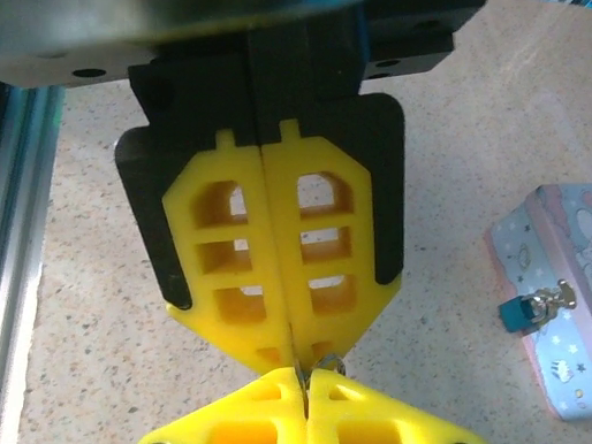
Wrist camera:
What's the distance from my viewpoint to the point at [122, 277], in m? 0.32 metres
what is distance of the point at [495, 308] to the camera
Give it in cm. 38 centimetres
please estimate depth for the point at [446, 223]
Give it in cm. 41 centimetres
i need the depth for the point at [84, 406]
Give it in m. 0.27 metres
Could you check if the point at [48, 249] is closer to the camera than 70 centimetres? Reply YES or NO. YES
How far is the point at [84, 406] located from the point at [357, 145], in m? 0.27 metres
